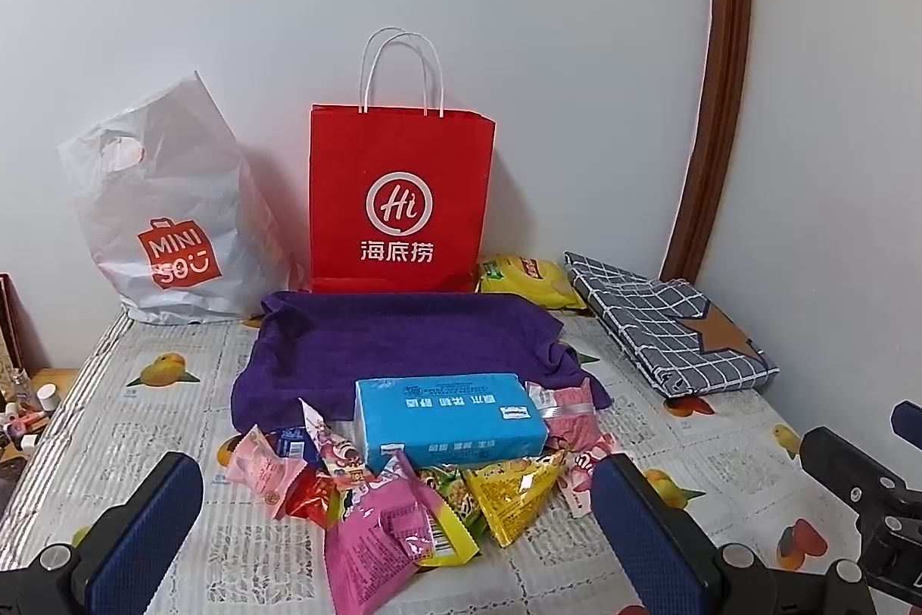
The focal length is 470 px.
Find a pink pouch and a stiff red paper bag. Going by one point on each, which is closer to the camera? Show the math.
Pink pouch: pixel (380, 537), depth ≈ 27.2 cm
Stiff red paper bag: pixel (403, 200), depth ≈ 57.5 cm
Compare the depths: 27.2 < 57.5
Closer to the camera: pink pouch
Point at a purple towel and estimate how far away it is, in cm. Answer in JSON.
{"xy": [406, 336], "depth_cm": 58.5}
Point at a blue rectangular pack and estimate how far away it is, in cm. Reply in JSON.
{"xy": [448, 419], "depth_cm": 37.5}
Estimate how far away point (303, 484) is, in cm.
34.5
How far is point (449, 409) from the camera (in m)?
0.38
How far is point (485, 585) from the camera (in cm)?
29.4
